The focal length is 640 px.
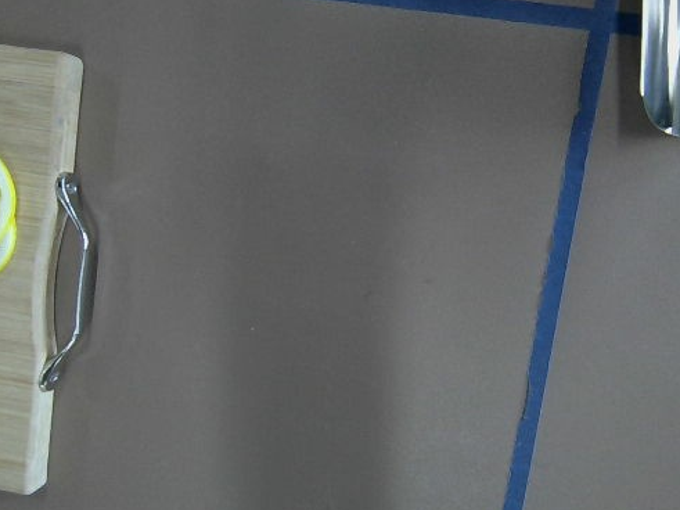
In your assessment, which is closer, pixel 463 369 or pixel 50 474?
pixel 463 369

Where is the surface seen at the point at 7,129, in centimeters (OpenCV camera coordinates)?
(-17.1, -6.5, 33.9)

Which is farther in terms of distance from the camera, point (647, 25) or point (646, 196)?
point (646, 196)

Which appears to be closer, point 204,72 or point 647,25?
point 647,25

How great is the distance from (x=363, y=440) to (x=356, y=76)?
19.0cm

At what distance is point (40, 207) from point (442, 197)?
208mm

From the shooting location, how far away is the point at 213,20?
334 millimetres

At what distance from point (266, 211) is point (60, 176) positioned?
0.108m

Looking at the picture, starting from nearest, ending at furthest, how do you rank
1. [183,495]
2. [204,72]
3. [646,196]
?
[646,196] → [204,72] → [183,495]

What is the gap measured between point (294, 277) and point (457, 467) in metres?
0.133

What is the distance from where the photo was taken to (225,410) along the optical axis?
1.160 ft

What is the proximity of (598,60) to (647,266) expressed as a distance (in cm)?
10.4

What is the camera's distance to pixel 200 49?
1.104ft

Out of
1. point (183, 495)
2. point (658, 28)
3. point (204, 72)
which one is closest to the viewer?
point (658, 28)

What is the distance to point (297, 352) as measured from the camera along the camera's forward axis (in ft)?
1.128

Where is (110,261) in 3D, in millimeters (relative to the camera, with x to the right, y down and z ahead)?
(-125, 3, 356)

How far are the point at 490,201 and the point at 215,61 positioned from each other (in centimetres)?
15.9

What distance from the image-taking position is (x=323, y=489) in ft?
1.144

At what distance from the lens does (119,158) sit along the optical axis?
0.349 metres

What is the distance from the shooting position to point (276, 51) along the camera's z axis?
33.0 centimetres

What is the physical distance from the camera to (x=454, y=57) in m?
0.316

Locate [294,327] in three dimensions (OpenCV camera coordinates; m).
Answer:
(-0.024, 0.039, 0.343)

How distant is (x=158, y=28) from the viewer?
1.112 ft
